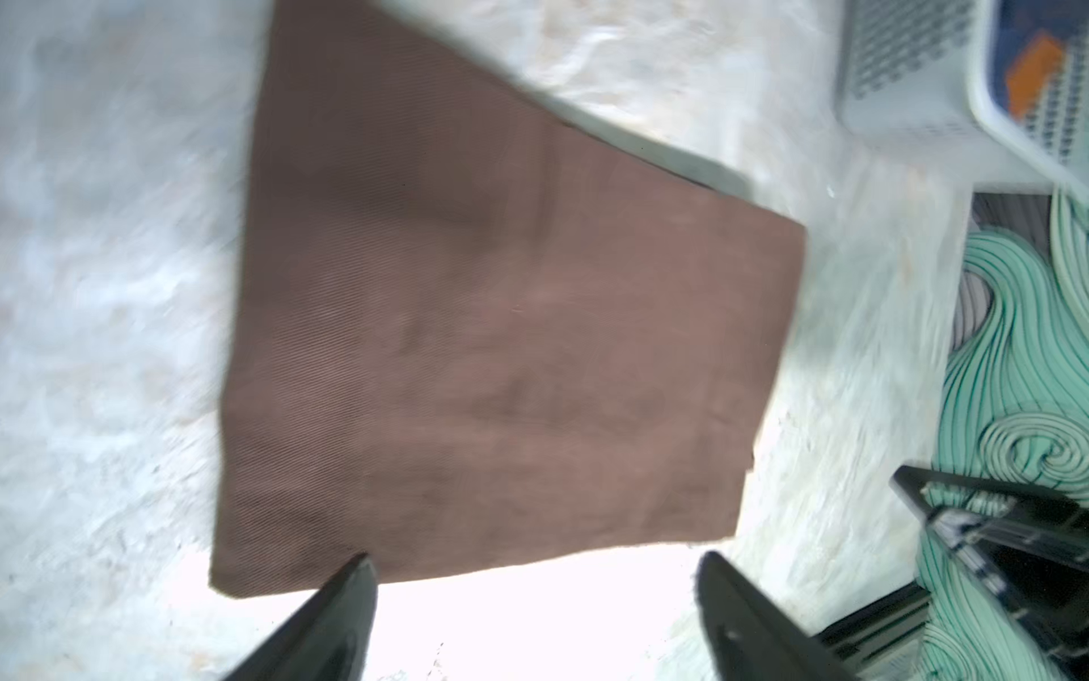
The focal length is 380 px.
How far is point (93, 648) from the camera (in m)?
0.173
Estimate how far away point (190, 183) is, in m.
0.171
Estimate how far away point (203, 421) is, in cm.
18.3
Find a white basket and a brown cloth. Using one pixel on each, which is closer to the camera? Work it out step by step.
White basket: pixel (916, 103), depth ≈ 29.8 cm
Brown cloth: pixel (516, 310), depth ≈ 20.6 cm
Compare the depths: 20.6 < 29.8
Closer: brown cloth
